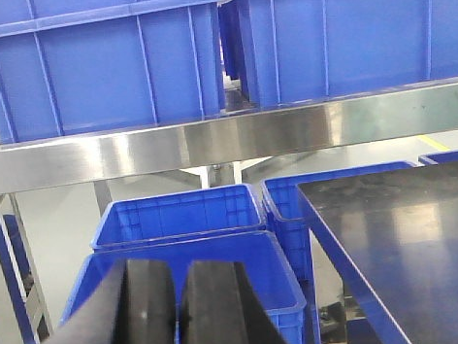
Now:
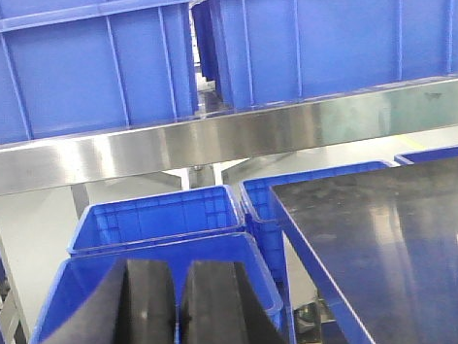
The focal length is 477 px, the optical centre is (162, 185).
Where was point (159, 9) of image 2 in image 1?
[188, 8]
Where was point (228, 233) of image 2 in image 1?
[250, 232]
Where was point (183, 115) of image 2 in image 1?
[211, 113]
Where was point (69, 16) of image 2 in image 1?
[101, 15]
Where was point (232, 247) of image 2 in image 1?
[254, 245]
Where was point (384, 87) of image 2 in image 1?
[413, 87]
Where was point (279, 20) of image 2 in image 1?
[308, 19]
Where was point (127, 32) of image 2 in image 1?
[157, 31]
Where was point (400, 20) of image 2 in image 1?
[429, 20]
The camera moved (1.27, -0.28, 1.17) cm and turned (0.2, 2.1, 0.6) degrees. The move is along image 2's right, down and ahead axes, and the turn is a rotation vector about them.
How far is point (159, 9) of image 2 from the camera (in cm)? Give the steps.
Same point in image 1: (188, 8)
Lens distortion: small
With the camera's turn undone = (188, 8) rotated by (-0.2, -2.1, -0.6) degrees = (169, 10)
Shift in x = 169 - 159 = 10 px
Pixels from centre = 169 - 162 = 7 px
Depth = (focal length * move right - pixels from centre * move ahead) / shift = (477 * 1.27 - 7 * 1.17) / 10 = (605.79 - 8.19) / 10 = 597.6 / 10 = 59.8 cm
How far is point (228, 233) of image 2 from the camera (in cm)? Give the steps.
Same point in image 1: (250, 232)
Lens distortion: small
With the camera's turn undone = (250, 232) rotated by (-0.2, -2.1, -0.6) degrees = (233, 233)
Shift in x = 233 - 228 = 5 px, too small to triangulate
Estimated depth ≈ 108.6 cm
